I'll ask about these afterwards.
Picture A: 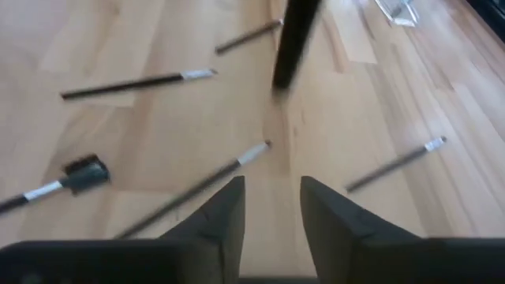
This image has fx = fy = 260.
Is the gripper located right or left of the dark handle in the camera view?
right
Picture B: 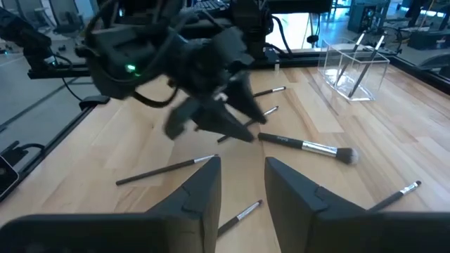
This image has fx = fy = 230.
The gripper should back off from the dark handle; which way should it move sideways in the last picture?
left
